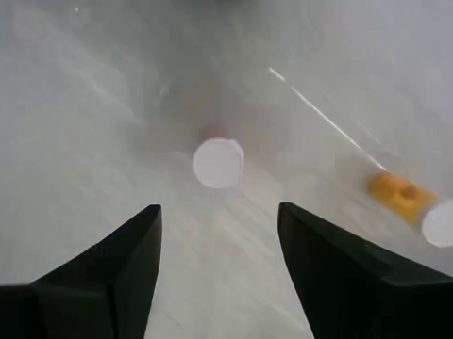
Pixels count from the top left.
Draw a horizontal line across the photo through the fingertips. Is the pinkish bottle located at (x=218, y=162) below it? no
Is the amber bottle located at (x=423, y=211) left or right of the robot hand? right
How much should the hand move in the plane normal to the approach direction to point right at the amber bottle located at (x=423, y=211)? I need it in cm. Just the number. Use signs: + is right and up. 11.1, -2.3
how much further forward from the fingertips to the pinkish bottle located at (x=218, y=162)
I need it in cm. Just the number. 5.2
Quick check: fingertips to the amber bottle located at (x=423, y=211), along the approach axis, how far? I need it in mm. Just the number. 49
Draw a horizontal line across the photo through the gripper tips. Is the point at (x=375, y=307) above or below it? below
